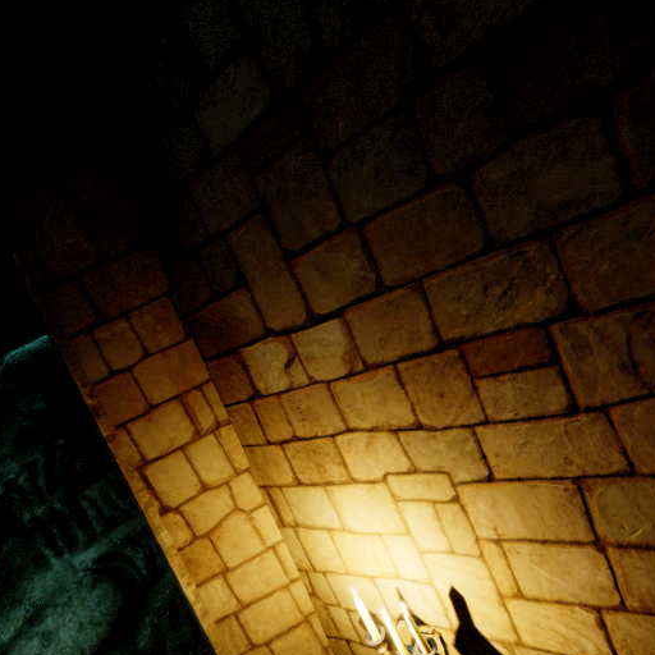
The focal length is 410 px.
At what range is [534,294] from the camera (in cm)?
161

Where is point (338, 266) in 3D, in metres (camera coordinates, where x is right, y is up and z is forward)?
(0.05, 0.29, 2.00)

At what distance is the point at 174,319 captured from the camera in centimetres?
272

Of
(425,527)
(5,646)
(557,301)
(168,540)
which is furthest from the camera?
(5,646)

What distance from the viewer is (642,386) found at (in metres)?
1.53

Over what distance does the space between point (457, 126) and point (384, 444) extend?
152 centimetres

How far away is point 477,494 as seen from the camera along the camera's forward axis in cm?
202

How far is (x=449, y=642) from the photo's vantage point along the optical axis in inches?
96.3

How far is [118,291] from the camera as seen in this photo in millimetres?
2640

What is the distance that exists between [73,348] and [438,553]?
101 inches

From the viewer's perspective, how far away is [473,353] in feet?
5.91

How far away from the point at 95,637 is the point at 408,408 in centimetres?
660

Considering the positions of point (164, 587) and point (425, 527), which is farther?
point (164, 587)

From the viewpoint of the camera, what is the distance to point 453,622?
238 cm

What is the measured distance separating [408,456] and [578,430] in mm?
787

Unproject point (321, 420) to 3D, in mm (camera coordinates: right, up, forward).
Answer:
(-39, -549, 2387)

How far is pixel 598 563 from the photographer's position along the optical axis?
6.00ft

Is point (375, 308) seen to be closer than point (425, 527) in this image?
Yes

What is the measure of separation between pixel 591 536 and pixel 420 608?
1204 millimetres

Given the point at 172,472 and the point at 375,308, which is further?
the point at 172,472

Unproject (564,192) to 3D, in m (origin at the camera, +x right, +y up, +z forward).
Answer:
(0.80, 0.45, 1.46)

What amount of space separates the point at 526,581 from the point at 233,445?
1.89 meters

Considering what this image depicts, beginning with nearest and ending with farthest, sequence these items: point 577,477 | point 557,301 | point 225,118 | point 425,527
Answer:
point 557,301 → point 577,477 → point 225,118 → point 425,527
